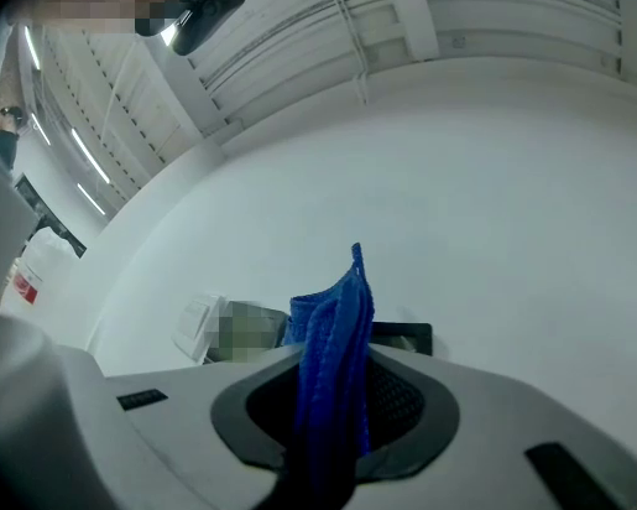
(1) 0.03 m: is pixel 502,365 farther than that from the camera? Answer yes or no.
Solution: Yes.
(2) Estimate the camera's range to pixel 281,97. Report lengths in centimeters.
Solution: 121.9 cm.
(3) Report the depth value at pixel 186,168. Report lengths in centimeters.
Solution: 121.8 cm.
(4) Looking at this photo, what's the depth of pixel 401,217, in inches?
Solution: 7.4 in.
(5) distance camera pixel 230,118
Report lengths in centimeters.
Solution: 149.4 cm.
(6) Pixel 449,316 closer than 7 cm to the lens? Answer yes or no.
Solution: No.
